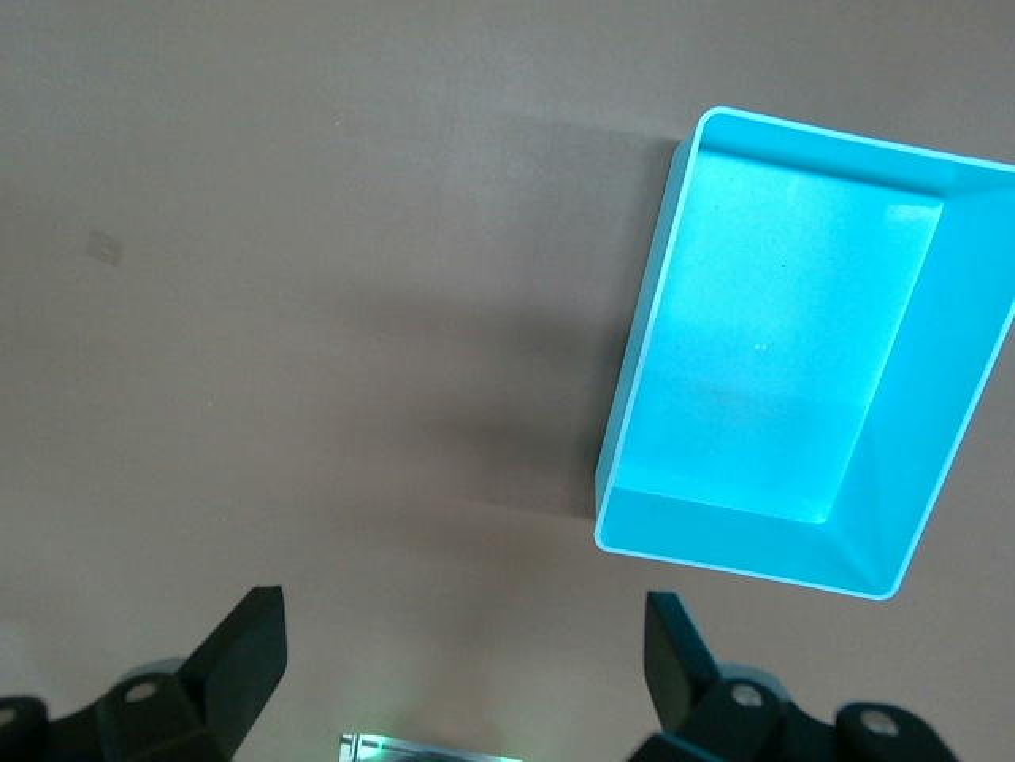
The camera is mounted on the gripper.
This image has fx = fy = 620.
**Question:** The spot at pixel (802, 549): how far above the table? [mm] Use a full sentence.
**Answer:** Relative to the table, the height of the spot at pixel (802, 549) is 48 millimetres.

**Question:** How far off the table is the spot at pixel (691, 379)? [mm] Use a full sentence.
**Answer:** Relative to the table, the height of the spot at pixel (691, 379) is 0 millimetres.

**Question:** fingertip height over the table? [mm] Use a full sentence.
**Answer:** The tool tip's height over the table is 375 millimetres.

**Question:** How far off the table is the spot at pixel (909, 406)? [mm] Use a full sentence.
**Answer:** Measured up from the table, the spot at pixel (909, 406) is at 45 millimetres.

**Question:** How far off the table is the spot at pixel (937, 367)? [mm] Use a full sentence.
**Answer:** Relative to the table, the height of the spot at pixel (937, 367) is 57 millimetres.

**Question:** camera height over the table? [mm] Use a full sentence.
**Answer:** The camera is 517 millimetres above the table.

